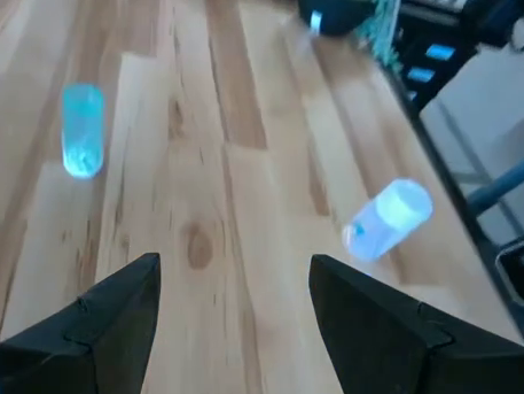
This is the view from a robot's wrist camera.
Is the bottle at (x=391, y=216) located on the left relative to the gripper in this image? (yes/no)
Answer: No.
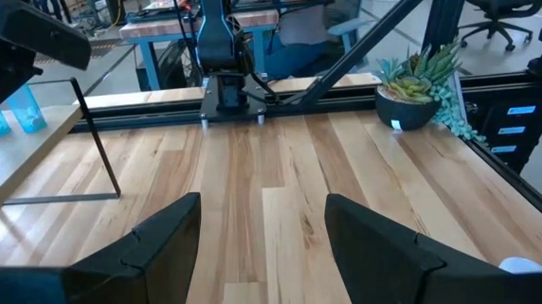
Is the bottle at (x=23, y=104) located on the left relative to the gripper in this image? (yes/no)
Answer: Yes.
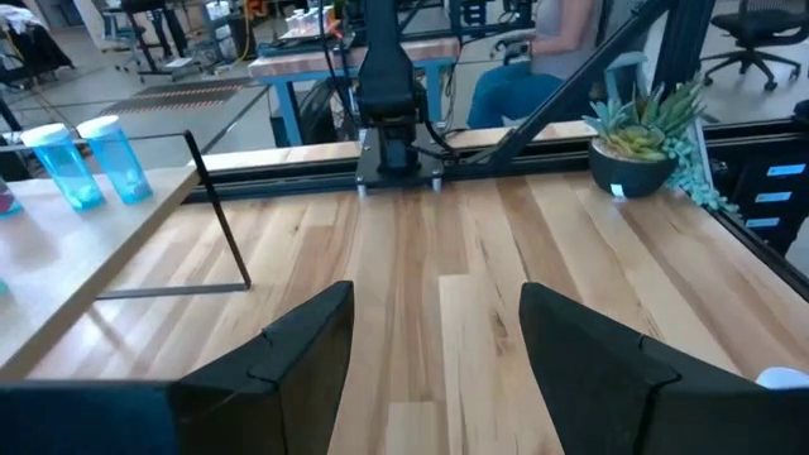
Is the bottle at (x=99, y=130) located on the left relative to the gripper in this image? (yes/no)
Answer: Yes.
